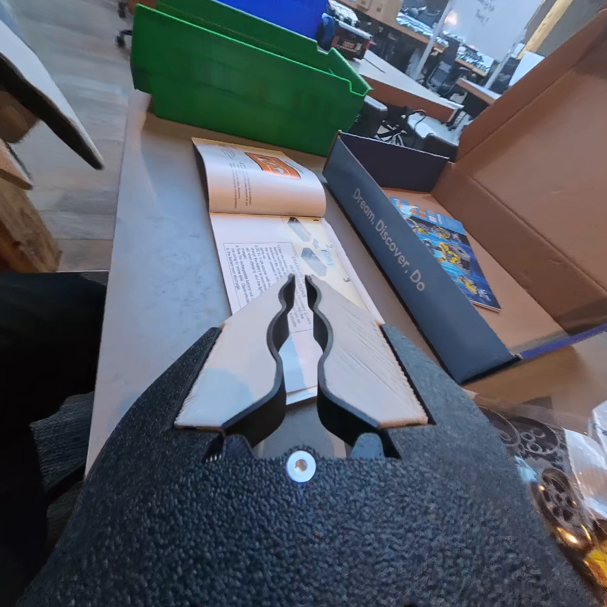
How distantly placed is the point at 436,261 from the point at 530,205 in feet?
0.84

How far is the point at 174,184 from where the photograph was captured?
0.885ft

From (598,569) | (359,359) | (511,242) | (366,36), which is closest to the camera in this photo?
(359,359)

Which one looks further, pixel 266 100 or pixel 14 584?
pixel 266 100

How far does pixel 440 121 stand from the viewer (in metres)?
0.70

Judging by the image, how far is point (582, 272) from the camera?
30.5 centimetres

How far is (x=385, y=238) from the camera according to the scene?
273 millimetres

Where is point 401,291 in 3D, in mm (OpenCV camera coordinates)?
(100, -13, 262)

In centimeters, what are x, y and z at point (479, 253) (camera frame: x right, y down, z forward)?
(26.0, -7.4, 37.6)

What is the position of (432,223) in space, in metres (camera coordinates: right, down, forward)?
(0.195, -0.121, 0.384)

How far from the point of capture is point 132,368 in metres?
0.16

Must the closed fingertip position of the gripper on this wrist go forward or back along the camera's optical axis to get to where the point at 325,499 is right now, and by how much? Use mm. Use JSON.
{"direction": "back", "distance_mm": 106}

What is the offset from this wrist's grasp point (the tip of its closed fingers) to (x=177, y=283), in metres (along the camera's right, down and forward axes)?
(-0.099, -0.002, 0.047)

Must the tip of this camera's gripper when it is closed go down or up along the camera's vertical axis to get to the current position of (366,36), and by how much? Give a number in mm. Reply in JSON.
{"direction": "up", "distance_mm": 626}

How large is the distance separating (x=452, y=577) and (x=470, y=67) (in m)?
5.59

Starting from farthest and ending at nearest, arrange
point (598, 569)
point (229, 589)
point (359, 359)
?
point (598, 569) > point (359, 359) > point (229, 589)

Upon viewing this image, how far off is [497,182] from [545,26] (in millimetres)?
7441

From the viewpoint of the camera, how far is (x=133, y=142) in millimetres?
292

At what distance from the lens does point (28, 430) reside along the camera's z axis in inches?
8.96

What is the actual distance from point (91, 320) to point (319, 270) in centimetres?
26.9

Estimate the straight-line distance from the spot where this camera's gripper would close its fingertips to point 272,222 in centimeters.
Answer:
14.2

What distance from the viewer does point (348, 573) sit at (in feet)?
0.13

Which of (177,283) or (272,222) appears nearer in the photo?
(177,283)

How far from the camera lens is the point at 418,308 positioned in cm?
24.4

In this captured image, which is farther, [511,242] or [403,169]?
[403,169]

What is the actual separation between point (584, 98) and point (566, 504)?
19.26 inches

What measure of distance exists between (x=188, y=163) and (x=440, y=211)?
0.39 m
